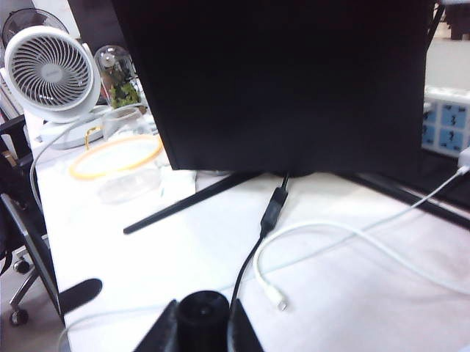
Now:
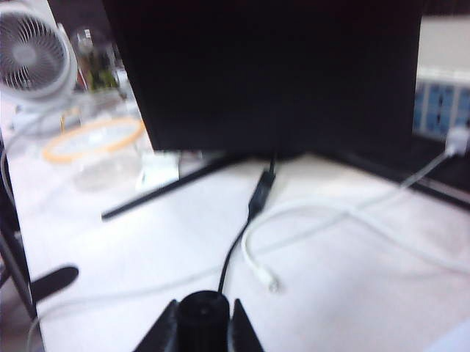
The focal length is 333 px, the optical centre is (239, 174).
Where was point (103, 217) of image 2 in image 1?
[125, 232]
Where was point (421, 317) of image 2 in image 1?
[423, 339]
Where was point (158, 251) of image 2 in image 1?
[175, 266]
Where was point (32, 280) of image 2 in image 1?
[60, 290]
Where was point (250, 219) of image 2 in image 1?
[262, 236]
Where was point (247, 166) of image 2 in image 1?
[260, 181]
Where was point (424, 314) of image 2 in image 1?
[426, 336]
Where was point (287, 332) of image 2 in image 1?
[294, 350]
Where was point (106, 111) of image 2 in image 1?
[128, 125]
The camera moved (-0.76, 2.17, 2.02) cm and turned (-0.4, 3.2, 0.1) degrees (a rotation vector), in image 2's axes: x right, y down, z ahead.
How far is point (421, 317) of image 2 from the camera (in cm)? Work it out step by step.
In image 1: (423, 339)
Lens distortion: small
Without the rotation = (423, 339) rotated by (0.4, -3.2, -0.1) degrees = (399, 331)
Parallax in x = 399 - 421 = -22 px
Pixels from centre = 399 - 239 = 160 px
Depth = (focal length * move right - pixels from centre * move ahead) / parallax = (333 * (-0.76) - 160 * 2.02) / (-22) = (-253.08 - 323.2) / (-22) = -576.28 / (-22) = 26.2 cm
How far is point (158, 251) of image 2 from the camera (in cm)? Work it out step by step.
In image 1: (175, 266)
Lens distortion: small
Without the rotation = (175, 266) rotated by (0.4, -3.2, -0.1) degrees = (156, 265)
Parallax in y = 265 - 251 = 14 px
Pixels from centre = 265 - 174 = 91 px
Depth = (focal length * move down - pixels from centre * move ahead) / parallax = (333 * 2.17 - 91 * 2.02) / 14 = (722.61 - 183.82) / 14 = 538.79 / 14 = 38.5 cm
